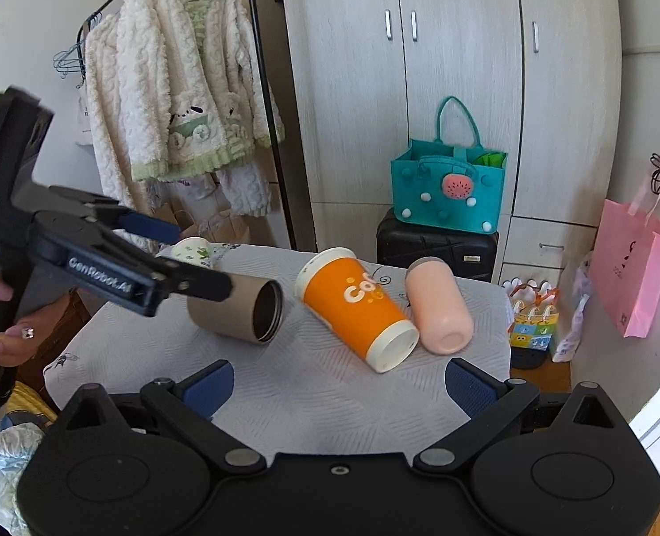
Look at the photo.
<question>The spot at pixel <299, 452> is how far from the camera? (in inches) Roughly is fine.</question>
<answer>10 in</answer>
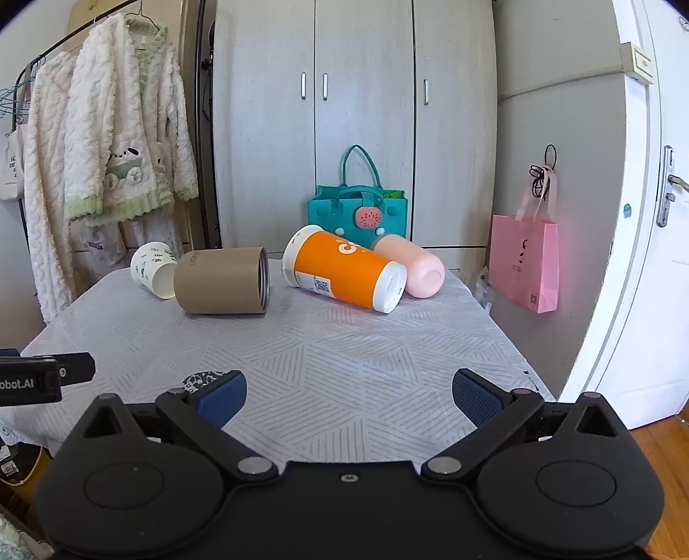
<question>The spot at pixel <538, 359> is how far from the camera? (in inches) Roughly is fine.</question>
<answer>35 in</answer>
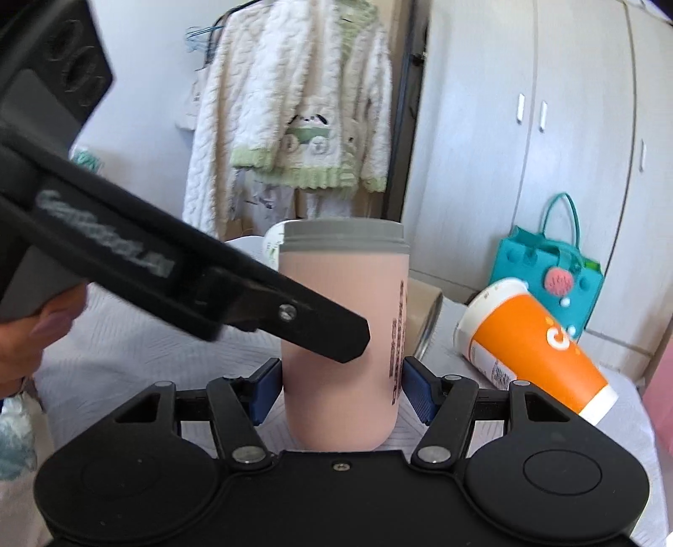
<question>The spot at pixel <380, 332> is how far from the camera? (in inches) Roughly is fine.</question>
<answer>4 in</answer>
